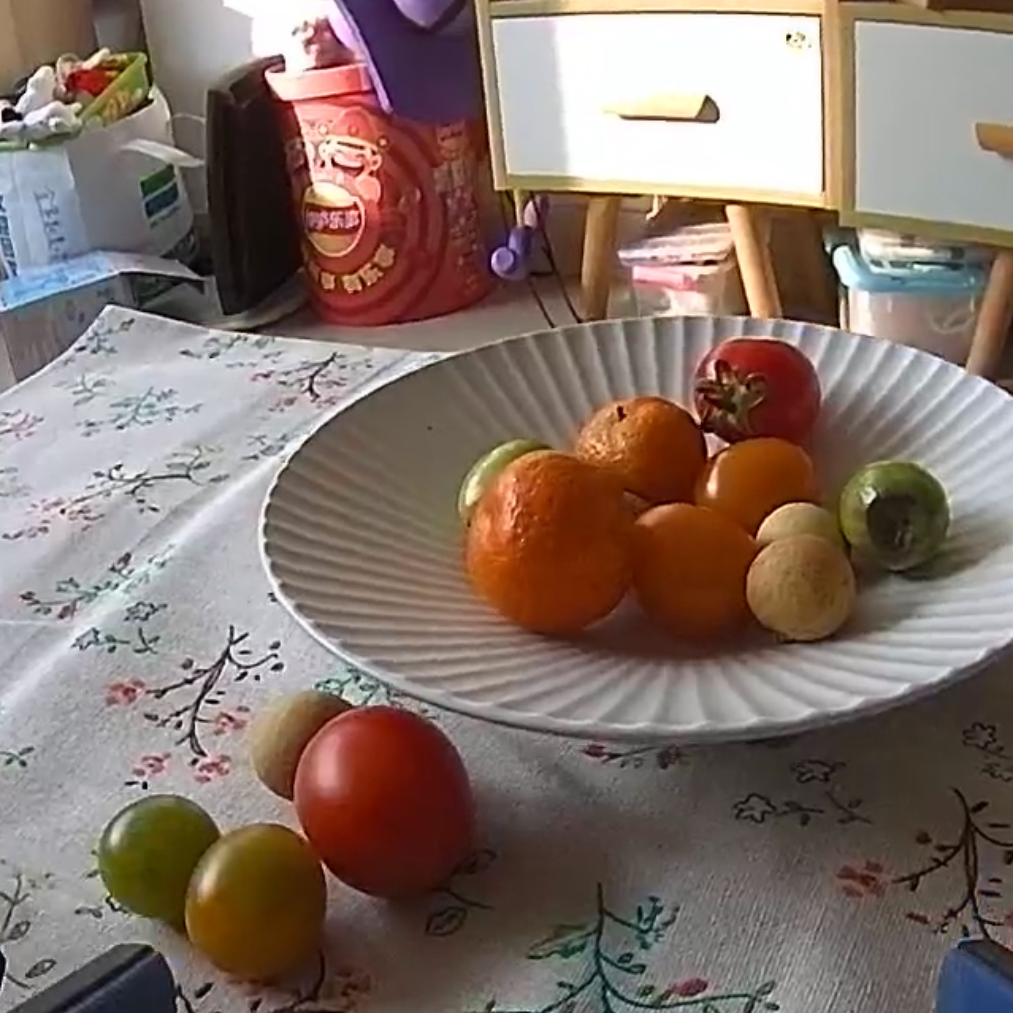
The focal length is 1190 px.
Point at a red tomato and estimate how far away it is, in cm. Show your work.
Location: (384, 806)
Edge pixels: (383, 707), (383, 896)
Apparent size = 896 - 707 = 189 px
Physical size ≈ 3.7 cm
Distance = focal length · physical size / apparent size = 1190 · 3.7 / 189 = 23.3 cm
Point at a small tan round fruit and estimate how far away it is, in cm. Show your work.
Location: (798, 577)
Edge pixels: (747, 588), (855, 588)
Apparent size = 855 - 747 = 108 px
Physical size ≈ 2.5 cm
Distance = focal length · physical size / apparent size = 1190 · 2.5 / 108 = 27.5 cm
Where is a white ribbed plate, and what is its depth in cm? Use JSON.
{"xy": [357, 527], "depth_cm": 30.1}
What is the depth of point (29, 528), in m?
0.380
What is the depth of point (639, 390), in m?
0.360
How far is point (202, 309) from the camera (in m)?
1.454
